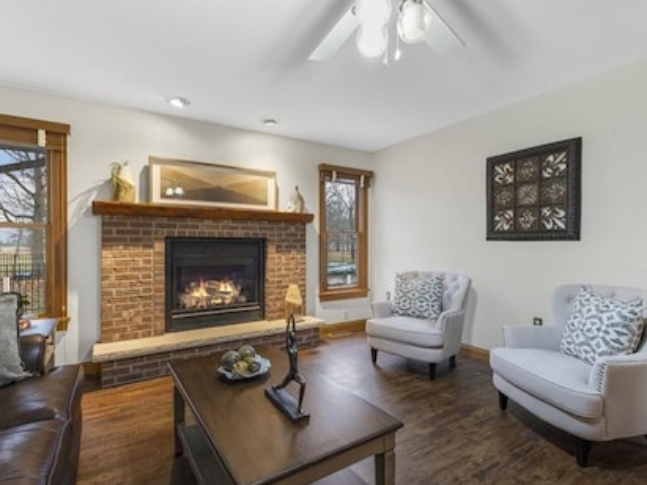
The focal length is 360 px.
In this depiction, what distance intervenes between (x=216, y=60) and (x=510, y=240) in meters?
2.83

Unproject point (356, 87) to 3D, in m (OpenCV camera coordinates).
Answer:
(0.29, -1.26, 2.94)

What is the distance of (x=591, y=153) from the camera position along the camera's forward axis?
2.68 meters

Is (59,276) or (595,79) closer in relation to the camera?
(595,79)

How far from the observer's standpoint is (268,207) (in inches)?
160

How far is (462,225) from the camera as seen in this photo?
12.1 feet

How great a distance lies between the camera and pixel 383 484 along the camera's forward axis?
1283mm

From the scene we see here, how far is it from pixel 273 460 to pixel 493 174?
3.15 metres

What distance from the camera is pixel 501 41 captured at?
2.24m

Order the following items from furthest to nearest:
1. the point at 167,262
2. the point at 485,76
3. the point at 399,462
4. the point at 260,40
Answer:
the point at 167,262
the point at 485,76
the point at 260,40
the point at 399,462

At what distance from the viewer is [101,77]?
286 centimetres

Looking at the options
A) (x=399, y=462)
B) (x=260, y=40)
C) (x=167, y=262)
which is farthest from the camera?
(x=167, y=262)

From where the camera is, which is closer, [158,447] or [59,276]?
[158,447]

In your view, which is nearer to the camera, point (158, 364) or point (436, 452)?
point (436, 452)

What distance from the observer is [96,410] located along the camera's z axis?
2.55m

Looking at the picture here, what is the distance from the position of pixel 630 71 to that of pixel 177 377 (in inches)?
139

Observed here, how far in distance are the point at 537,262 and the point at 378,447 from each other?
2.49 m

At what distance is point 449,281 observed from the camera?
11.4 ft

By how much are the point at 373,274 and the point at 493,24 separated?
3294 millimetres

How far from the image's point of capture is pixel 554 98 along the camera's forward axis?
291 cm

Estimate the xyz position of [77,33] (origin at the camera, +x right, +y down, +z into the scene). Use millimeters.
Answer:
(-1464, -1252, 2289)

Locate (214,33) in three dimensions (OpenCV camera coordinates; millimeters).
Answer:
(-639, -1252, 2237)

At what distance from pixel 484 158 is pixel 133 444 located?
3605mm
